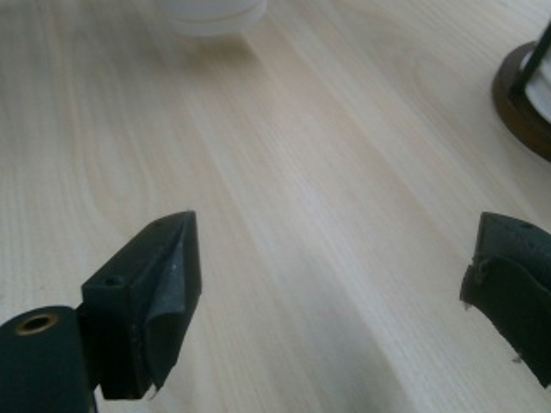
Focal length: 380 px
The distance between the camera and the spot at 241,243 comes out to 171 mm.
As far as I can tell, the spot at 329,379 is 138 mm from the camera.
Seen from the camera, the spot at 501,312 lies at a depth of 79 mm.
From where the picture was taken, the spot at 190,141 is about 205 mm away.
The spot at 109,202 lies at roughly 186 mm from the camera.
In the real scene, the spot at 501,312 and the spot at 190,141 are separated by 168 mm, point to point.
The camera is separated from the spot at 283,305 by 154 mm.
